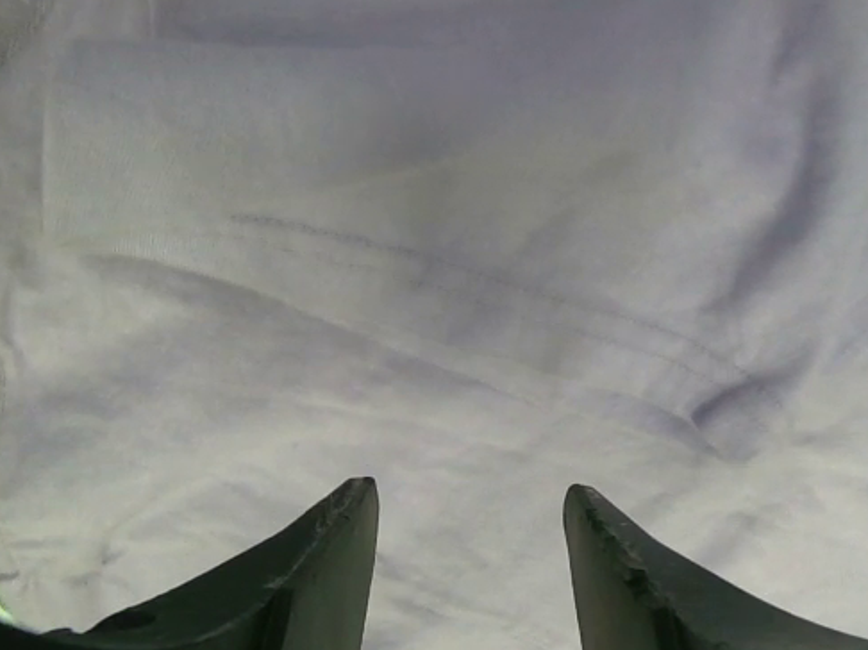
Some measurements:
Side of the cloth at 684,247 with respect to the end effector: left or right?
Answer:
Right.
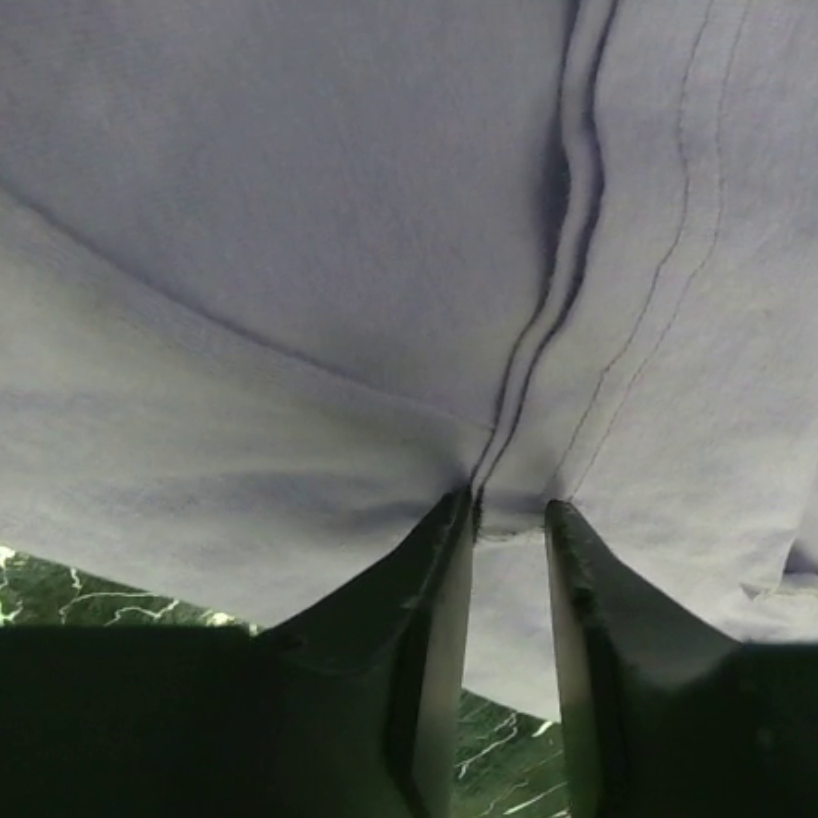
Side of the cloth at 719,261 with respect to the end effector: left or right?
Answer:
Right.
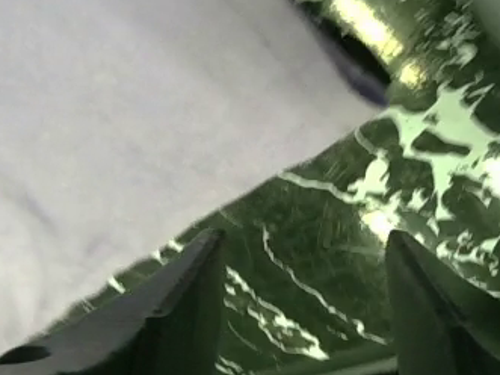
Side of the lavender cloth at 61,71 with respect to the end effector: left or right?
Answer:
Left.
